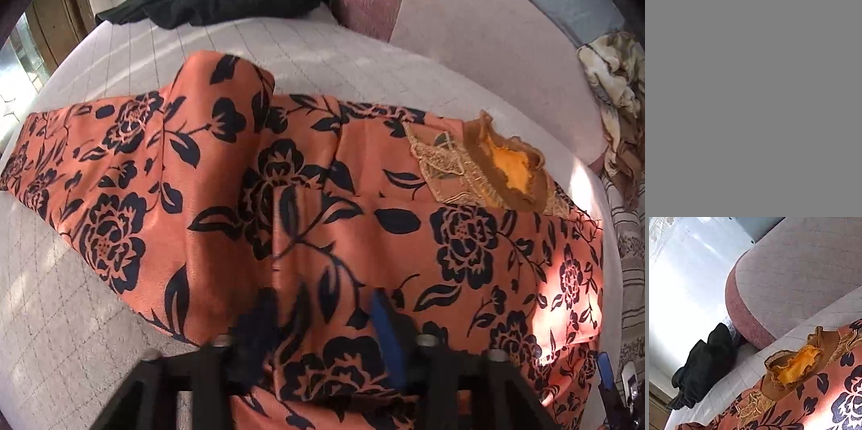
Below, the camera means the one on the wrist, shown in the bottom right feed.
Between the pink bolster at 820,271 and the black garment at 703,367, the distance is 38.1 centimeters.
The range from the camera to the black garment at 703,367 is 65.6 centimeters.
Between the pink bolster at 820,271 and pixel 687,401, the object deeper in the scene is pixel 687,401.
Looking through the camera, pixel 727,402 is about 52.8 centimeters away.
